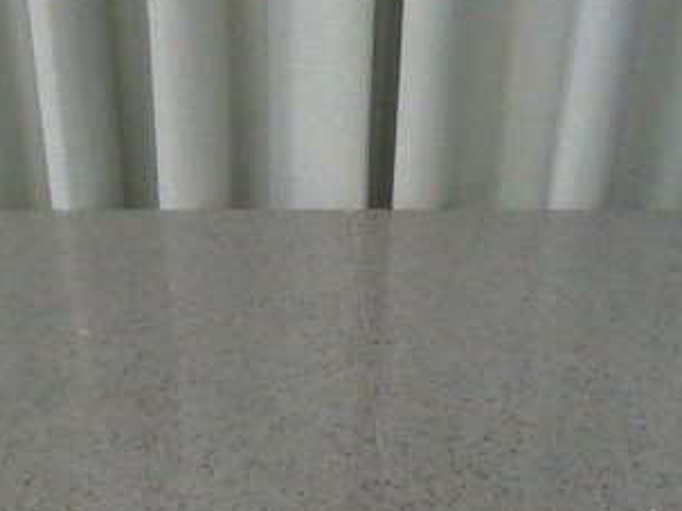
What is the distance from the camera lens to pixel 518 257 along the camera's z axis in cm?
60.8

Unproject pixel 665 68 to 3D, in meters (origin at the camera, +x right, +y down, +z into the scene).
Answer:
(0.232, -0.132, 0.695)

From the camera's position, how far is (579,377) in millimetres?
465

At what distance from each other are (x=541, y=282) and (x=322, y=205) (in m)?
0.199

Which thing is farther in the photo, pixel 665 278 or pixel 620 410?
pixel 665 278

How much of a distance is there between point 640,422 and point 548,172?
0.319 m

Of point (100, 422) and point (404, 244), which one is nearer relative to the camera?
point (100, 422)

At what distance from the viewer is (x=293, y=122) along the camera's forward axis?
0.688m

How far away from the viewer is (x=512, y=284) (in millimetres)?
566

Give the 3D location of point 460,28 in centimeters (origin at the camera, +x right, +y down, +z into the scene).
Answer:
(8.1, -15.5, 65.7)

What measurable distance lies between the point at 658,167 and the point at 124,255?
413 millimetres

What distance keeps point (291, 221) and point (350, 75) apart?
0.361 ft

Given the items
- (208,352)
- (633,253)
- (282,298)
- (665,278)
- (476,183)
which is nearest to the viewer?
(208,352)

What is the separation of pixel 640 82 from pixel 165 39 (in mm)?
343

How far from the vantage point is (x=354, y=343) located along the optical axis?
488 mm

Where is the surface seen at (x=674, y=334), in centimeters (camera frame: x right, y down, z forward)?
(18.2, 4.5, 51.1)

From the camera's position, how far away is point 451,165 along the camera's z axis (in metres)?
0.698

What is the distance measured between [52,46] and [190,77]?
9.8 centimetres

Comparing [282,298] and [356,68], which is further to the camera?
[356,68]

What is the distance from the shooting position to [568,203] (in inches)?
28.05

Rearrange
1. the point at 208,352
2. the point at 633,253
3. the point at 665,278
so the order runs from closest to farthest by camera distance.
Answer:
the point at 208,352
the point at 665,278
the point at 633,253

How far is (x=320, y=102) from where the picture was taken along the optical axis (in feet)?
2.208

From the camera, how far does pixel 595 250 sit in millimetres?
625
